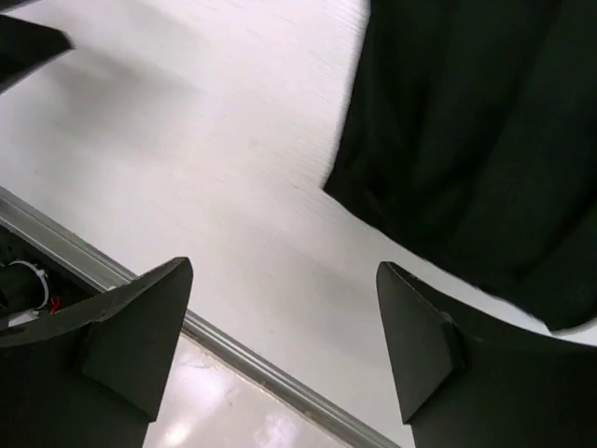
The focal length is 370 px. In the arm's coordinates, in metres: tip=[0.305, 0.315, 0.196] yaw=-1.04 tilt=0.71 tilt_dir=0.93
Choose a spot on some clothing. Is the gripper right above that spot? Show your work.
Clothing: at (467, 156)
Where the gripper would land: (356, 202)
Error right in the image ≈ 0.080 m
Error up in the image ≈ 0.041 m
Image right, in the arm's axes = (cos(yaw), sin(yaw)) = (cos(-1.04), sin(-1.04)) = (0.506, -0.862)
Image up, in the arm's axes = (-sin(yaw), cos(yaw)) = (0.862, 0.506)
Move = error right * image right + error up * image up = 0.080 * (0.506, -0.862) + 0.041 * (0.862, 0.506) = (0.076, -0.048) m
New position = tip + move = (0.305, 0.315) + (0.076, -0.048) = (0.381, 0.267) m
Length of the move = sqrt(0.076^2 + (-0.048)^2) = 0.090 m
Lined up (within 0.02 m)? 0.090 >= 0.02, so no
